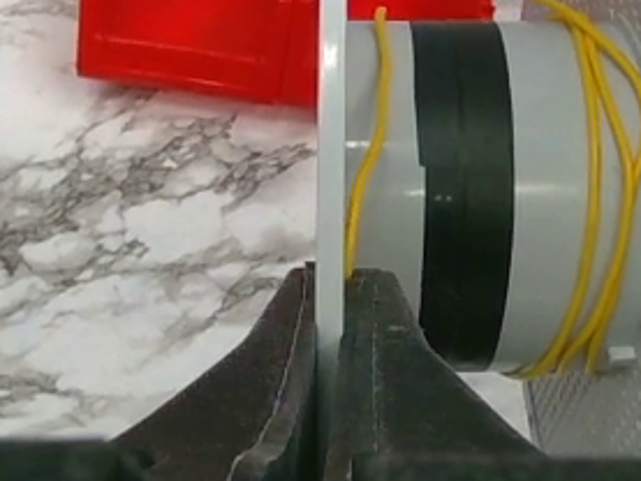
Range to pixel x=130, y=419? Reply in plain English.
In this image, the depth of pixel x=130, y=419 is roughly 496 millimeters.

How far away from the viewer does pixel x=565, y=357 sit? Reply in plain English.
Relative to the camera, pixel x=565, y=357 sits at a depth of 187 millimeters.

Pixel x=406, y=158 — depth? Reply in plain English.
The distance between the lens and pixel x=406, y=158 is 171 millimeters.

